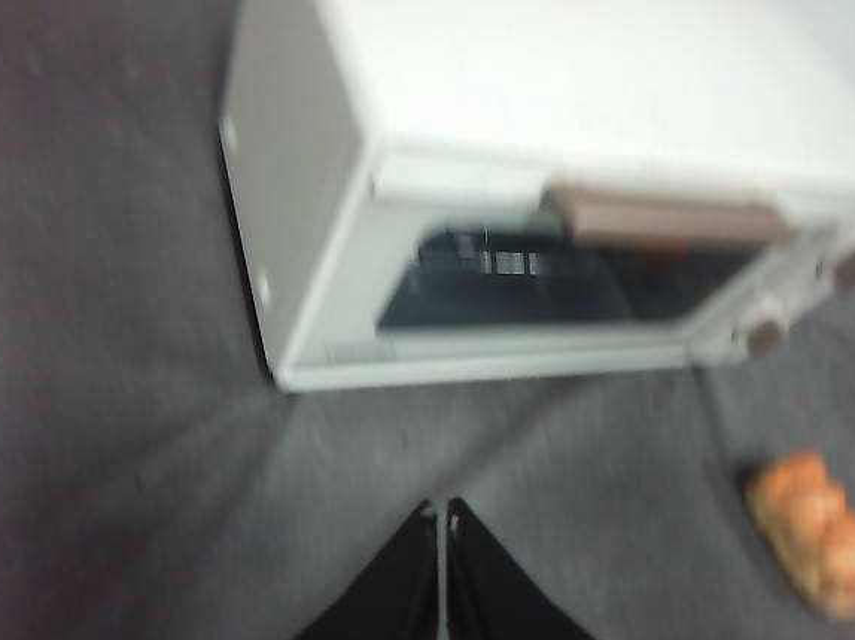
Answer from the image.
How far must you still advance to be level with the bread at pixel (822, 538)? 0.260 m from the fingertips.
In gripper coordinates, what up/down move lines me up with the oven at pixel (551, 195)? The TCP, moving up or down in the tool frame to center on the oven at pixel (551, 195), needs to go 0.037 m up.
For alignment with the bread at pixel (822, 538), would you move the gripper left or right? Hmm, right.
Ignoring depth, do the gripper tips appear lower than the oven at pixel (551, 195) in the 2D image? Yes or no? Yes.
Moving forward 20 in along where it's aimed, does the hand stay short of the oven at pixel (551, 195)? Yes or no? No.
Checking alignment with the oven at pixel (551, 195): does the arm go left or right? The oven at pixel (551, 195)? right.
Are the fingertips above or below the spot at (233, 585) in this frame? The fingertips appear above the spot at (233, 585) in the frame.
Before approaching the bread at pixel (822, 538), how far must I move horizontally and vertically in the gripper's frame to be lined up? The gripper should go 0.240 m right and 0.188 m down.
